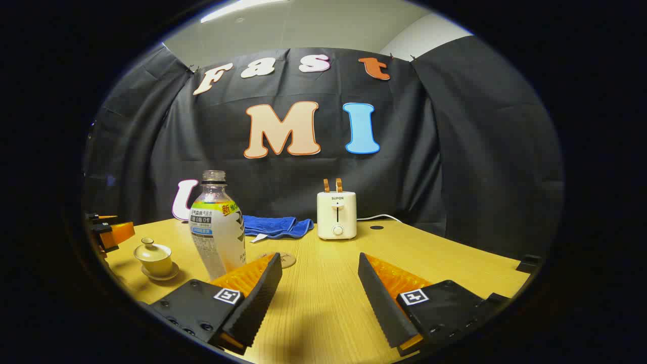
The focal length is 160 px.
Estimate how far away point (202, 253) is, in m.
0.118
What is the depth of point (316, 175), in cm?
79.2
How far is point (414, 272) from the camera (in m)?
0.256
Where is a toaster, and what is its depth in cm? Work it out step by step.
Pixel: (337, 215)
Edge pixels: (316, 209), (356, 209)
Size in pixels = 356 - 316 = 40 px
Actual size: about 13.4 cm
Depth = focal length * actual size / size in pixels = 160 * 13.4 / 40 = 53.6 cm
